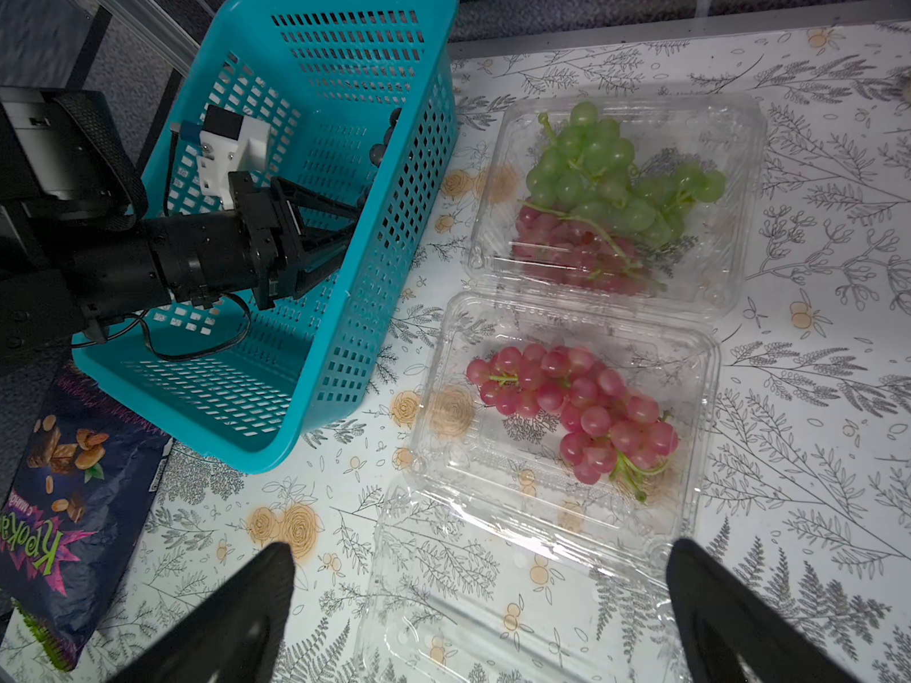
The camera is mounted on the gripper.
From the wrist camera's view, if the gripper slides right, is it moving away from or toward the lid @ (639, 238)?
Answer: Toward
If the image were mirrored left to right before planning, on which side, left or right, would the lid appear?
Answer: Left
